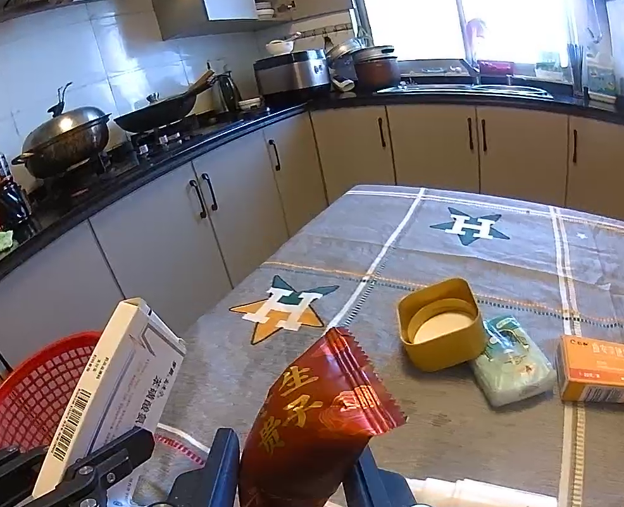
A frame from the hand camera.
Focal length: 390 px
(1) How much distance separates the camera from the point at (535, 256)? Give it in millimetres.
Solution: roughly 399 mm
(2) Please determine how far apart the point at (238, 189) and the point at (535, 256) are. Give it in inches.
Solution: roughly 42.7 in
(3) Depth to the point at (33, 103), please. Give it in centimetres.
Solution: roughly 107.5 cm
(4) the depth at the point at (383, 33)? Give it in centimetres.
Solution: roughly 191.1 cm
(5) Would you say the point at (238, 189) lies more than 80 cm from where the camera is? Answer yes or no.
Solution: yes
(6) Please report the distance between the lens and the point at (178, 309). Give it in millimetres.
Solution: roughly 1115 mm
